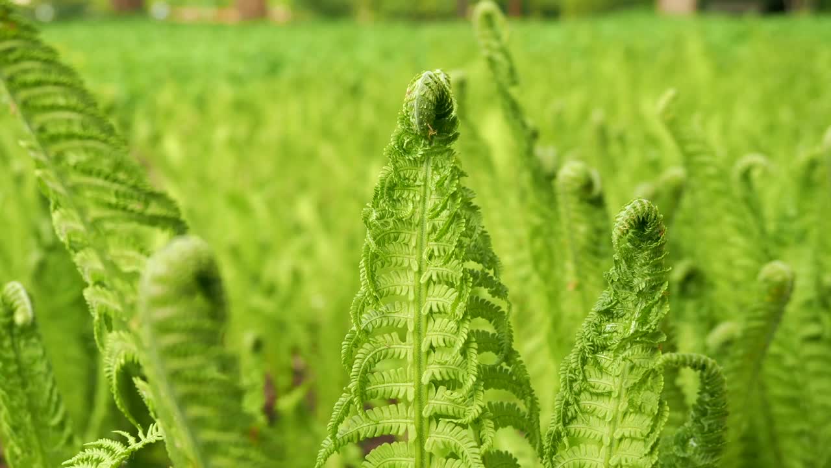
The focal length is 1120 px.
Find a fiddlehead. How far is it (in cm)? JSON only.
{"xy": [581, 240], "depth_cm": 81.9}
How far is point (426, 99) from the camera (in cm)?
61.3
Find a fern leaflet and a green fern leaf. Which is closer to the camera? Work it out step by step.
Fern leaflet: pixel (113, 450), depth ≈ 65.1 cm
Green fern leaf: pixel (751, 351), depth ≈ 80.1 cm
Depths: 65.1 < 80.1
Closer to the camera: fern leaflet
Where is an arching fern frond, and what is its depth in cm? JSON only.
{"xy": [717, 214], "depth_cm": 100.7}
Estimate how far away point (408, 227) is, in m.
0.65
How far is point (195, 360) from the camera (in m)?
0.54
